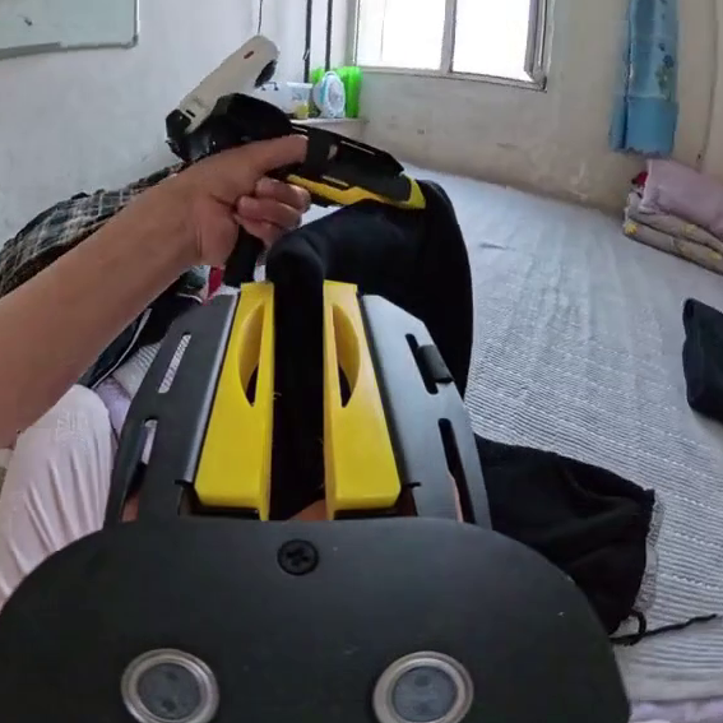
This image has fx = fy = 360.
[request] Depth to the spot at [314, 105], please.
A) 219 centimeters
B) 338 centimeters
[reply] A
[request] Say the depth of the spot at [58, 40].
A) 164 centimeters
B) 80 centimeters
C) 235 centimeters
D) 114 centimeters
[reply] B
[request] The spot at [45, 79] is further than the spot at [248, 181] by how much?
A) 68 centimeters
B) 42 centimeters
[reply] A
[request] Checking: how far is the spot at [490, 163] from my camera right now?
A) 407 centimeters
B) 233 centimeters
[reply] B
